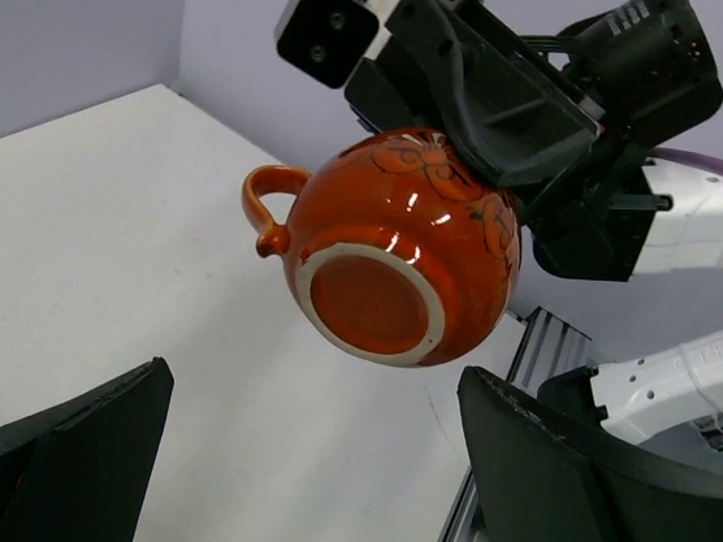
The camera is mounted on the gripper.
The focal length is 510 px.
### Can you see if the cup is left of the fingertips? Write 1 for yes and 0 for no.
0

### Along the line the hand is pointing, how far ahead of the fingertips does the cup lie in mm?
26 millimeters.

